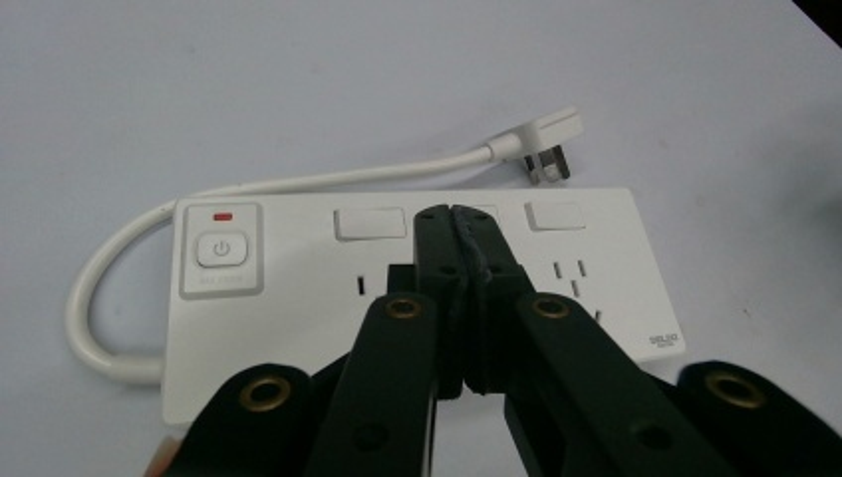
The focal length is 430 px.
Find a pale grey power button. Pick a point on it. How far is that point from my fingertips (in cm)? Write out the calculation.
Where the fingertips would meet: at (459, 246), depth ~ 11.2 cm
Pale grey power button: at (219, 247), depth ~ 16.3 cm
Ahead = object depth - fingertip depth = 16.3 - 11.2 = 5.1 cm
Right of the fingertips ~ -8.6 cm
Down from the fingertips ~ 0.1 cm
Total distance = sqrt(ahead**2 + right**2 + down**2) = sqrt(5.1**2 + (-8.6)**2 + 0.1**2) = 10.0 cm
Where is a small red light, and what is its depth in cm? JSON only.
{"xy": [225, 217], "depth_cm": 16.9}
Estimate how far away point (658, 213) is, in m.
0.251
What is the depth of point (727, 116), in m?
0.301
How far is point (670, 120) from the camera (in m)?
0.285
